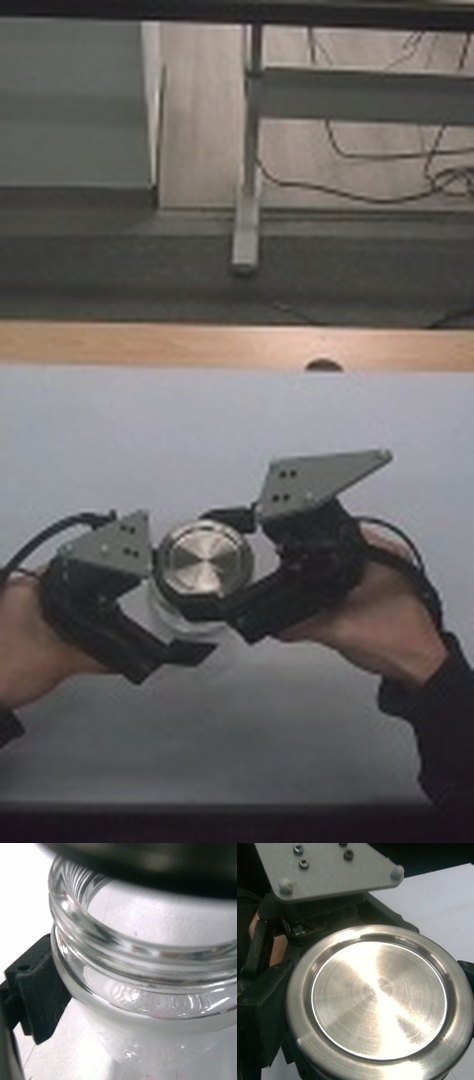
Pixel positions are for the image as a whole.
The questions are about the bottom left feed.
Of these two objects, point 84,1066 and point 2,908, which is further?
point 2,908

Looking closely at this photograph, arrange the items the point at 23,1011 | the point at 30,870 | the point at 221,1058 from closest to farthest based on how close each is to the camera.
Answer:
the point at 23,1011, the point at 221,1058, the point at 30,870

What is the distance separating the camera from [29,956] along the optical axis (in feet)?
0.28

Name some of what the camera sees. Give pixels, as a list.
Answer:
- clear glass jar [174, 966]

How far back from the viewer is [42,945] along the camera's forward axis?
0.09 meters

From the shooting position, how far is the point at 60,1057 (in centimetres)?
17.5

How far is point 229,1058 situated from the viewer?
168 mm

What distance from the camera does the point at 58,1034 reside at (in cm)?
18.5

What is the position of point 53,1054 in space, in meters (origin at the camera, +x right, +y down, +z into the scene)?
(-0.050, 0.073, 0.176)

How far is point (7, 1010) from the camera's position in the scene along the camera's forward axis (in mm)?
72

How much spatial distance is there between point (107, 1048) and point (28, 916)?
0.17 meters

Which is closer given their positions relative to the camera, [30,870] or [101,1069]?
[101,1069]

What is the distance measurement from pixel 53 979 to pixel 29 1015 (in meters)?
0.01

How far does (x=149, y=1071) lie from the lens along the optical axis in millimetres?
163

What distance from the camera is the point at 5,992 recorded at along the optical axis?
0.08m

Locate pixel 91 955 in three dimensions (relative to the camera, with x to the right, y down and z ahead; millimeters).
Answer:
(-10, -2, 83)

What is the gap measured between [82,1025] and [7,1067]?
0.14 metres

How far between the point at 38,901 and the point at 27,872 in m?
0.06
